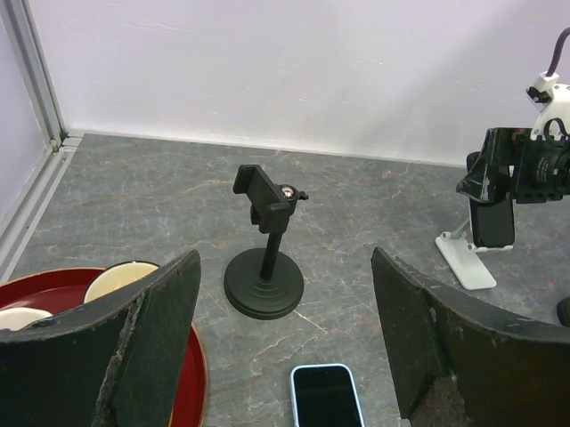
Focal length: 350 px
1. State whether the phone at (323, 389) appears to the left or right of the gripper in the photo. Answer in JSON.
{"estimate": "right"}
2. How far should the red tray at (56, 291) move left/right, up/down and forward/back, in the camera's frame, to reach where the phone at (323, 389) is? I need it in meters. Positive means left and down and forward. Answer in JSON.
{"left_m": -0.326, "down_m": 0.105, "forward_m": -0.028}
